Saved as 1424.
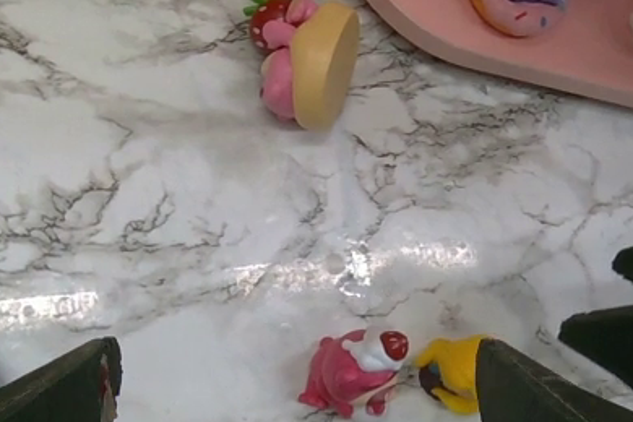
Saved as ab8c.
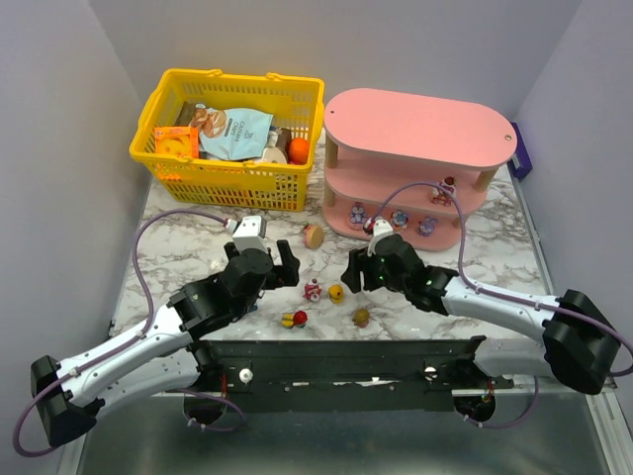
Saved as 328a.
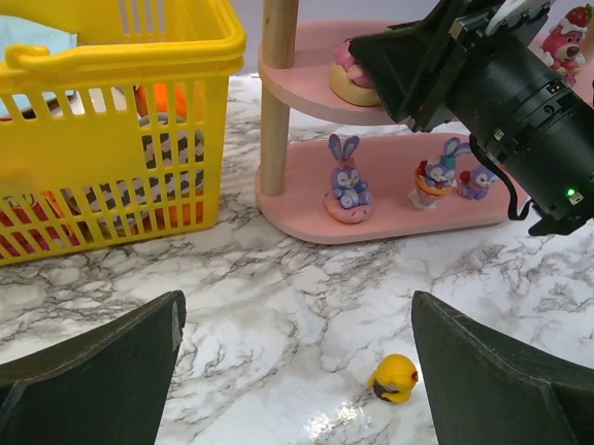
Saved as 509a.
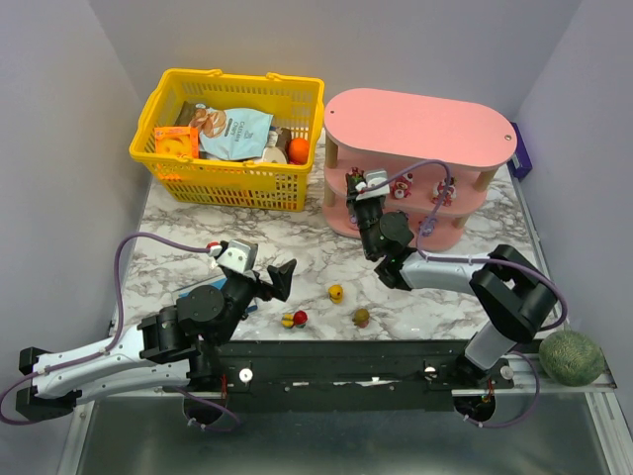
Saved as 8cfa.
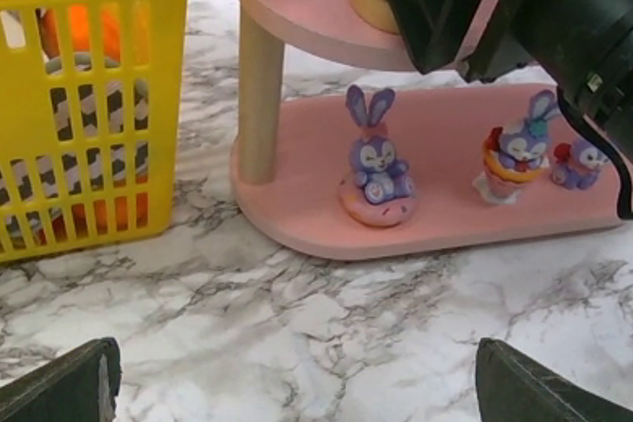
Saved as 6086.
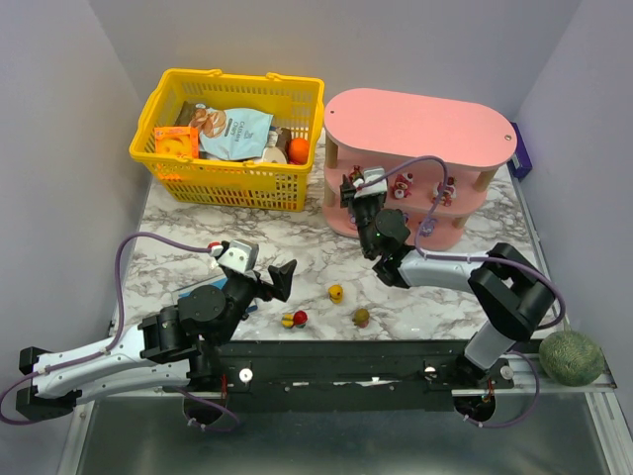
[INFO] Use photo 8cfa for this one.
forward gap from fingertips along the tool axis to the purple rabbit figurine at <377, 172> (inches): 11
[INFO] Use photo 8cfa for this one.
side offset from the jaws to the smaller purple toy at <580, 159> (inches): right by 9
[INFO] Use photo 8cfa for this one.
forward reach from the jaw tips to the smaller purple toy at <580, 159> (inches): 13
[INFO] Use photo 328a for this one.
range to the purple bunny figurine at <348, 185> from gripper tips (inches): 14
